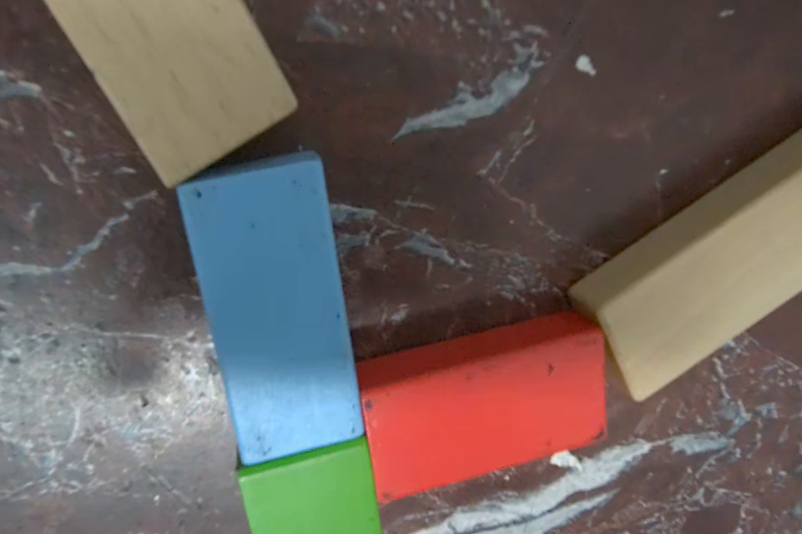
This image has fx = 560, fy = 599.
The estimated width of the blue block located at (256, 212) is 1.1 inches.
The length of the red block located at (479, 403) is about 2.4 inches.
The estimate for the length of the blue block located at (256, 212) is 2.4 inches.
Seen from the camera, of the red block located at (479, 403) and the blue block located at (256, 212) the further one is the red block.
